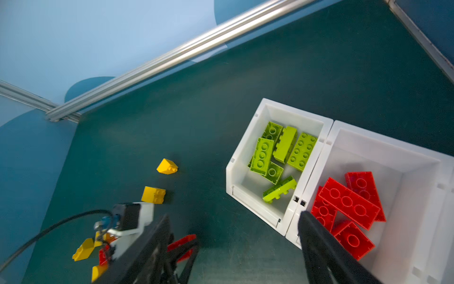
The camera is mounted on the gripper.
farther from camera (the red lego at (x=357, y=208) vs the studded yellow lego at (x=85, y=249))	The studded yellow lego
